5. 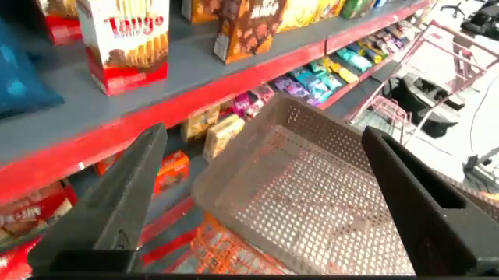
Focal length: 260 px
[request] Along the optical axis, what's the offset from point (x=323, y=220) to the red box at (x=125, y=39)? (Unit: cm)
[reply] roughly -15.4cm
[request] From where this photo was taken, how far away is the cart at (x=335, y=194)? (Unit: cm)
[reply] roughly 51.8cm
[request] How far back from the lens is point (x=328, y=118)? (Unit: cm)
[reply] roughly 56.2cm
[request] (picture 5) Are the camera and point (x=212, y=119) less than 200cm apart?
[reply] yes
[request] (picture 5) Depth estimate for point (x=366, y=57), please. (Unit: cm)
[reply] roughly 156.8cm
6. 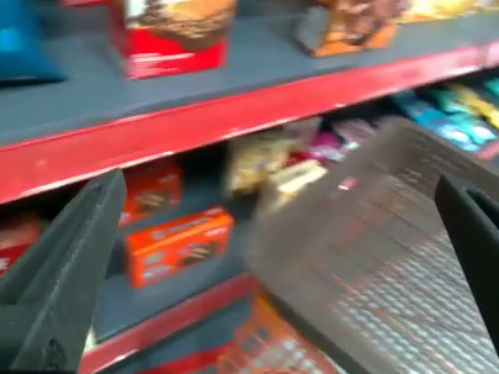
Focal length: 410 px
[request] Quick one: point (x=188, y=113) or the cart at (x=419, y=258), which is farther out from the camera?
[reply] the cart at (x=419, y=258)
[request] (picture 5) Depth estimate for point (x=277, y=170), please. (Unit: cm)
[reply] roughly 52.7cm
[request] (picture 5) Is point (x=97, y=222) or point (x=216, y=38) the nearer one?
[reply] point (x=97, y=222)
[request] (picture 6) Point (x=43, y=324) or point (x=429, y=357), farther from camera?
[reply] point (x=429, y=357)
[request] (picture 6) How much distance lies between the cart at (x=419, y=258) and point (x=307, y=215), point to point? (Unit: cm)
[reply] roughly 16.5cm
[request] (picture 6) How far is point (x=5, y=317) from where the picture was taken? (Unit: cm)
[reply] roughly 7.1cm
